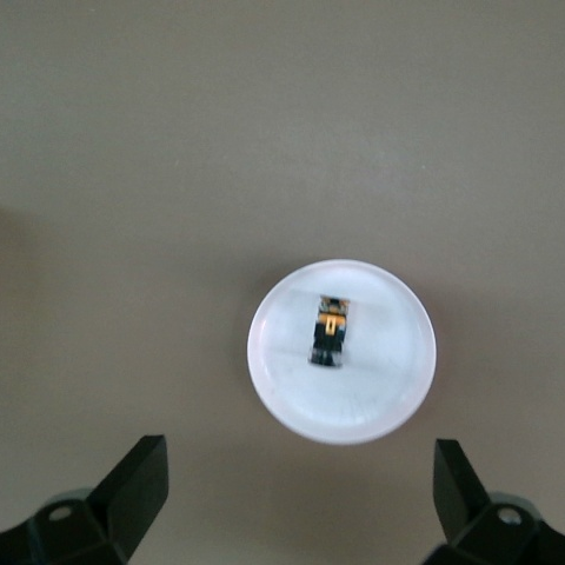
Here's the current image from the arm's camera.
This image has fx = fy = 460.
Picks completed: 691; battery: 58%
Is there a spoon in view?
No, there is no spoon in view.
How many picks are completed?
691 picks are completed.
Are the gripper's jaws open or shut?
Open
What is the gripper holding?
Nothing
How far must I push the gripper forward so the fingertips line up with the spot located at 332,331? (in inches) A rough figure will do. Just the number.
11
